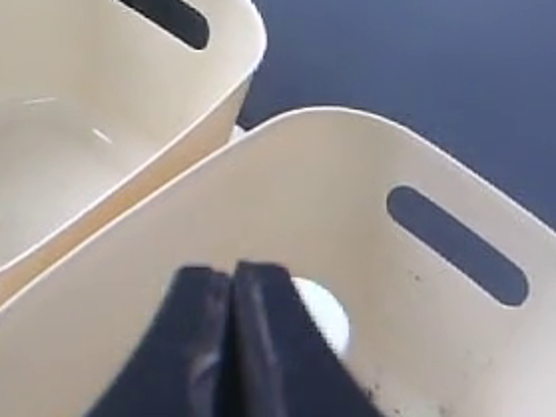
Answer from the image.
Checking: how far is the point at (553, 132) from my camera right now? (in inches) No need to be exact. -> 33
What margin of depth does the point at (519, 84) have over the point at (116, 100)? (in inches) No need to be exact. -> 10
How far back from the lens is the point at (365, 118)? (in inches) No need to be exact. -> 18
